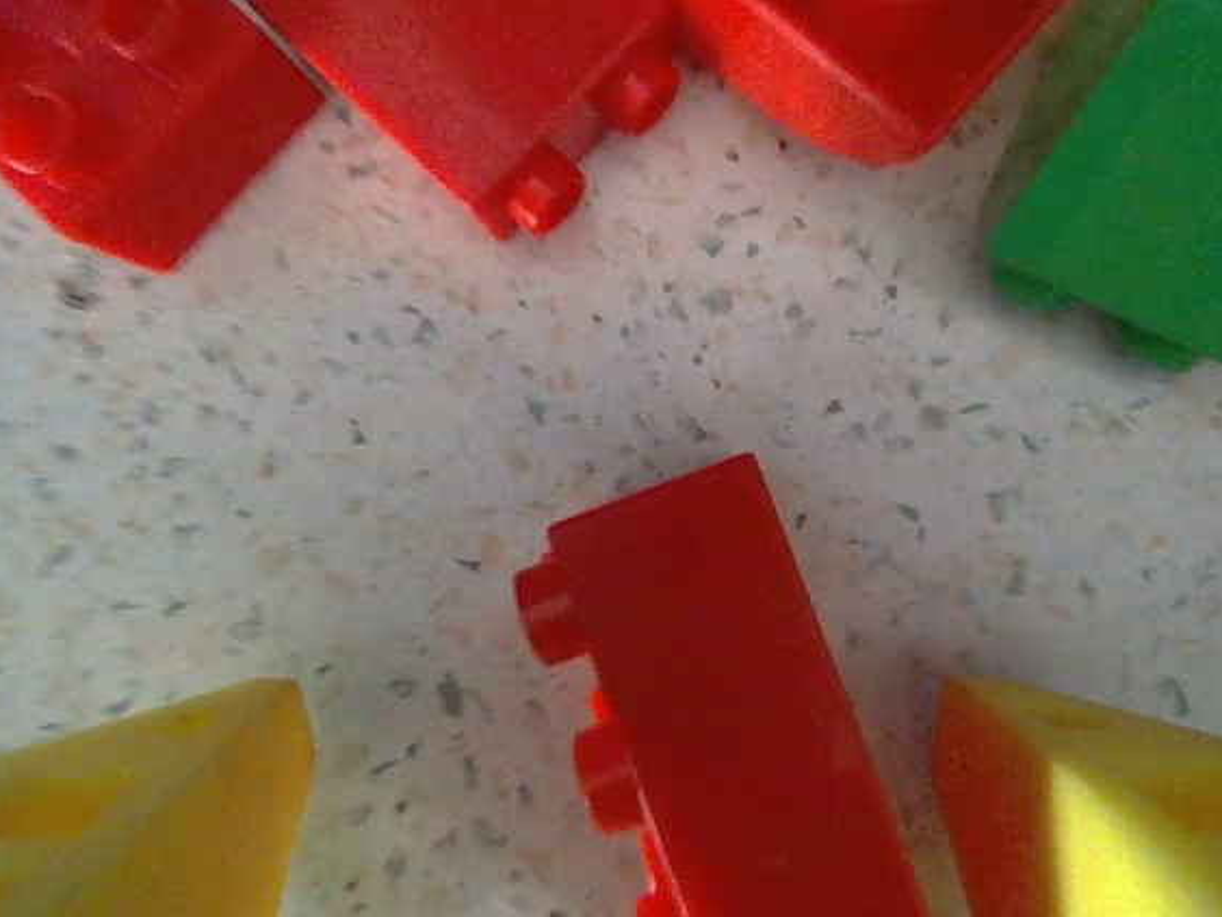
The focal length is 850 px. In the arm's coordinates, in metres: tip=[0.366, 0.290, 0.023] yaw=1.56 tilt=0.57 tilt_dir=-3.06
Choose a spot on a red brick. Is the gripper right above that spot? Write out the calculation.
Red brick: at (724, 699)
Spot straight below the gripper: (618, 720)
Offset right in the picture ≈ 0.011 m
Offset up in the picture ≈ 0.008 m
Picture right, in the arm's axes = (cos(yaw), sin(yaw)) = (cos(1.56), sin(1.56)) = (0.011, 1.000)
Picture up, in the arm's axes = (-sin(yaw), cos(yaw)) = (-1.000, 0.011)
Move = offset right × picture right + offset up × picture up = 0.011 × (0.011, 1.000) + 0.008 × (-1.000, 0.011) = (-0.008, 0.011) m
Goal = tip + move = (0.366, 0.290) + (-0.008, 0.011) = (0.358, 0.301) m
Distance to move = √((-0.008)² + 0.011²) = 0.014 m
Lined up (within 0.02 m)? 0.014 < 0.02, so yes
